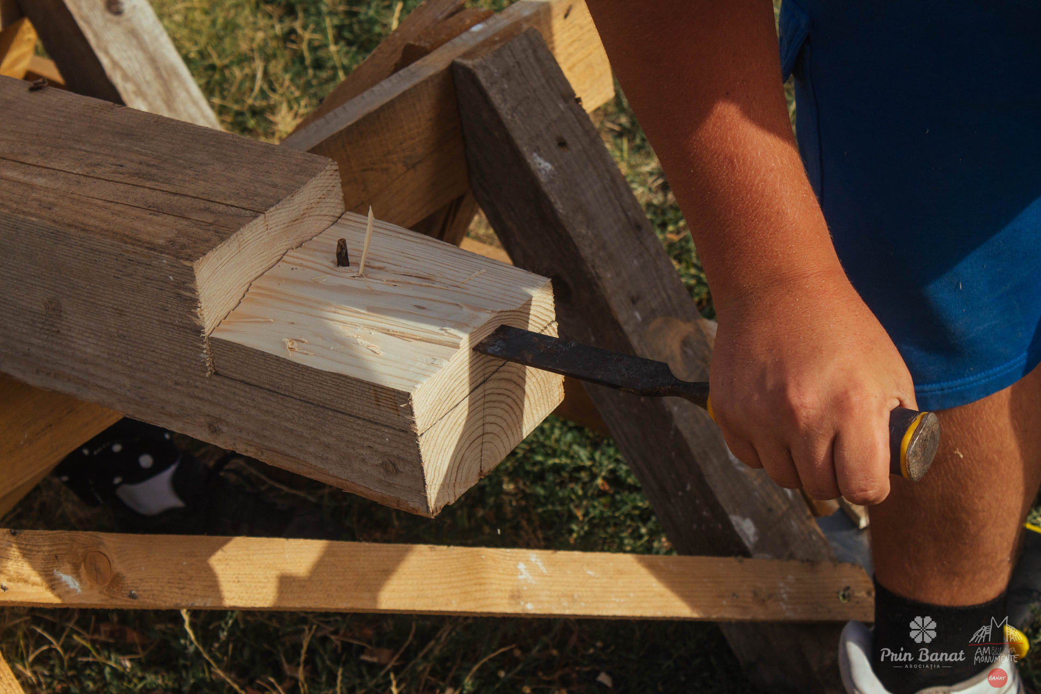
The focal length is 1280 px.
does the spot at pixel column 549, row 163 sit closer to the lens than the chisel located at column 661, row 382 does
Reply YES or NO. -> NO
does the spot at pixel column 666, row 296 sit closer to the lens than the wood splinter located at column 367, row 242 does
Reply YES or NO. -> NO
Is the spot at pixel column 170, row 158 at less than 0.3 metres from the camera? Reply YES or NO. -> NO
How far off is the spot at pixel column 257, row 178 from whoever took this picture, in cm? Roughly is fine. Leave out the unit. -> 74
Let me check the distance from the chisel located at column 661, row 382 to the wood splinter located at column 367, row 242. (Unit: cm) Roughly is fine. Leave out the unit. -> 19
